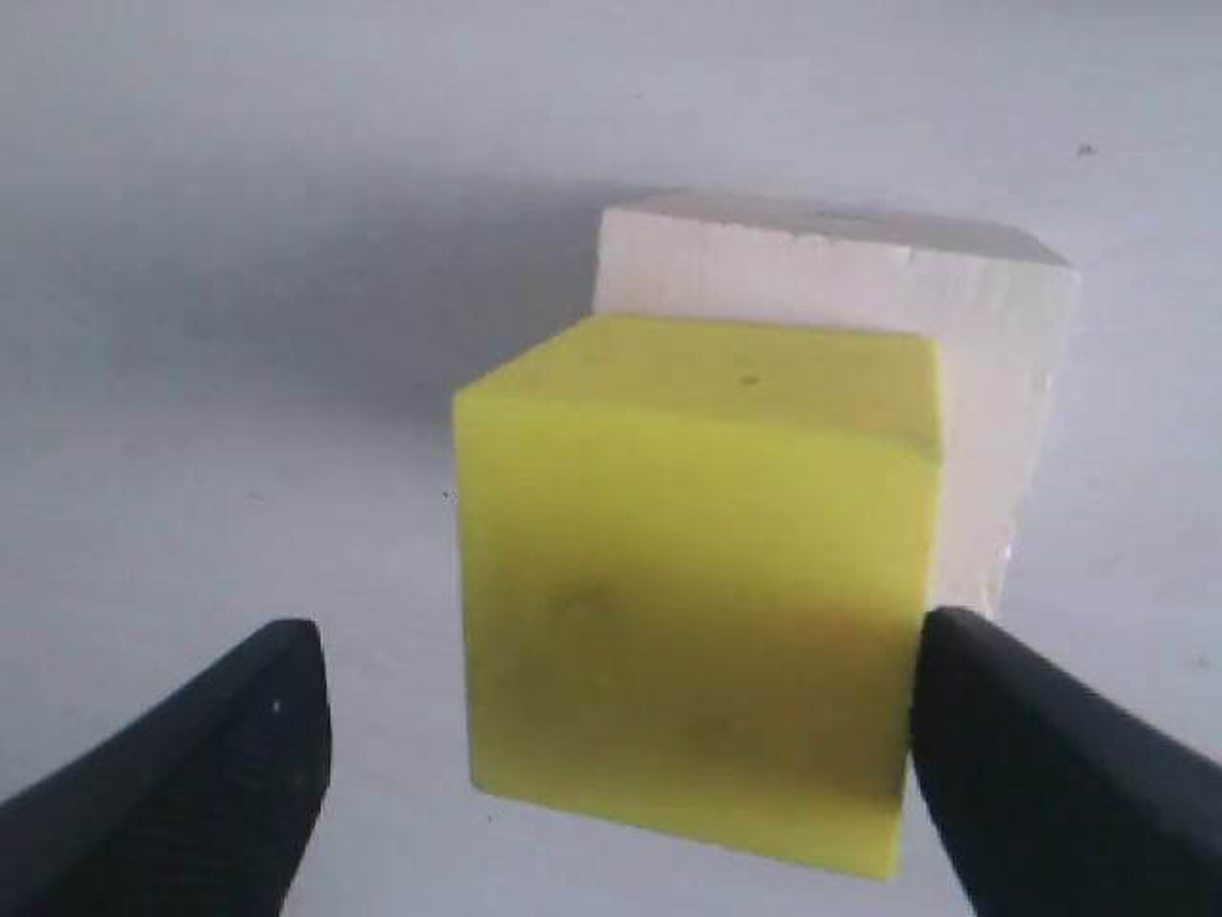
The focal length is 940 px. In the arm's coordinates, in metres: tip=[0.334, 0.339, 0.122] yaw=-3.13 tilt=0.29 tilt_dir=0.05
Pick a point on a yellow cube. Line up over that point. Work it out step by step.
Yellow cube: pixel (699, 593)
Spot straight below the gripper: (632, 655)
Gap right in the image ≈ 0.008 m
Gap up in the image ≈ 0.011 m
Image right, in the arm's axes = (cos(yaw), sin(yaw)) = (cos(-3.13), sin(-3.13)) = (-1.000, -0.012)
Image up, in the arm's axes = (-sin(yaw), cos(yaw)) = (0.012, -1.000)
Move = gap right × image right + gap up × image up = 0.008 × (-1.000, -0.012) + 0.011 × (0.012, -1.000) = (-0.008, -0.011) m
New position = tip + move = (0.334, 0.339) + (-0.008, -0.011) = (0.326, 0.328) m
Length of the move = √((-0.008)² + (-0.011)²) = 0.014 m
Lined up before moving (within 0.02 m)? 0.014 < 0.02, so yes
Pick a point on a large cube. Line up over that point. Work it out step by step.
Large cube: pixel (955, 362)
Spot straight below the gripper: (632, 655)
Gap right in the image ≈ 0.040 m
Gap up in the image ≈ 0.028 m
Image right, in the arm's axes = (cos(yaw), sin(yaw)) = (cos(-3.13), sin(-3.13)) = (-1.000, -0.012)
Image up, in the arm's axes = (-sin(yaw), cos(yaw)) = (0.012, -1.000)
Move = gap right × image right + gap up × image up = 0.040 × (-1.000, -0.012) + 0.028 × (0.012, -1.000) = (-0.040, -0.028) m
New position = tip + move = (0.334, 0.339) + (-0.040, -0.028) = (0.294, 0.311) m
Length of the move = √((-0.040)² + (-0.028)²) = 0.049 m
Lined up before moving (within 0.02 m)? 0.049 ≥ 0.02, so no
